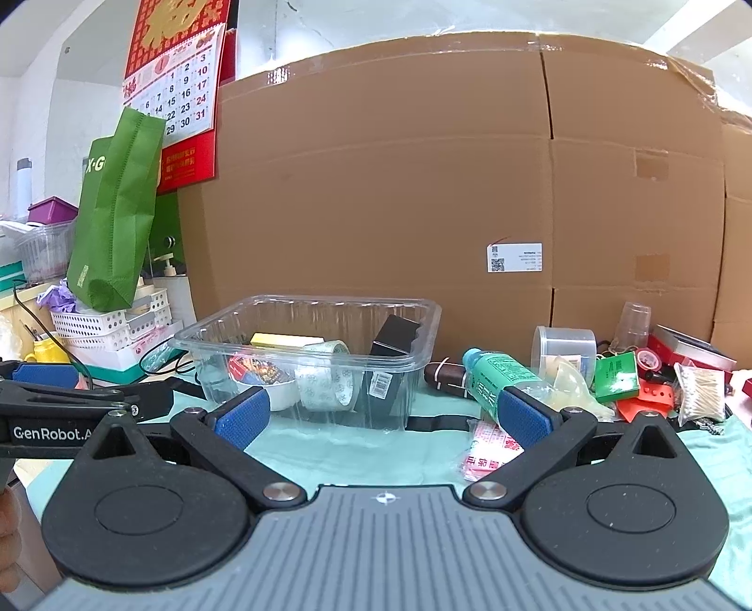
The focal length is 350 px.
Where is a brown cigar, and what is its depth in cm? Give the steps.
Position in the image: (444, 376)
Opposite edges: (444, 392), (452, 363)
Span in pixels = √((452 - 444)² + (392 - 363)²) = 30 px
True span ≈ 4.1 cm
Depth = focal length × true span / span in pixels = 350 × 4.1 / 30 = 47.8 cm
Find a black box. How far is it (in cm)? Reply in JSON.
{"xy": [393, 336], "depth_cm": 41.5}
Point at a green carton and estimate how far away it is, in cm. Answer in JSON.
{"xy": [616, 376], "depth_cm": 37.5}
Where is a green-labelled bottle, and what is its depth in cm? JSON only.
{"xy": [501, 376], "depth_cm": 34.0}
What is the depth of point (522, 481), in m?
0.058
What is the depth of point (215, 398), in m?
0.427
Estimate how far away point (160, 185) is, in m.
0.597
